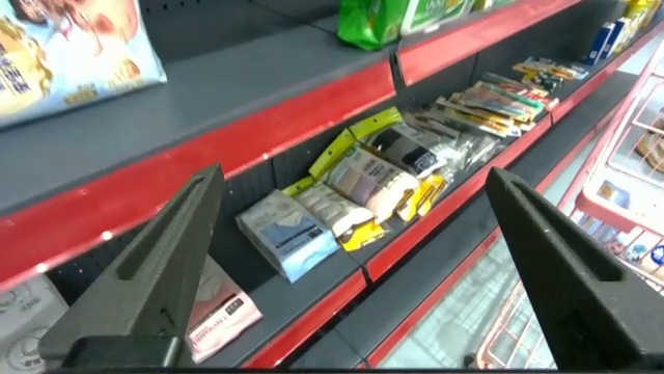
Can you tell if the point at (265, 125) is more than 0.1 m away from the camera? Yes.
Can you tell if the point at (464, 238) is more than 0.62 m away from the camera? Yes.
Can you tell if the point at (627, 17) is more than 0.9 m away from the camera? Yes.
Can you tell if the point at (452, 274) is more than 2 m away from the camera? No.
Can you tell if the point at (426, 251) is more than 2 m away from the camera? No.
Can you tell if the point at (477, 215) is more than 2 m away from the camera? No.
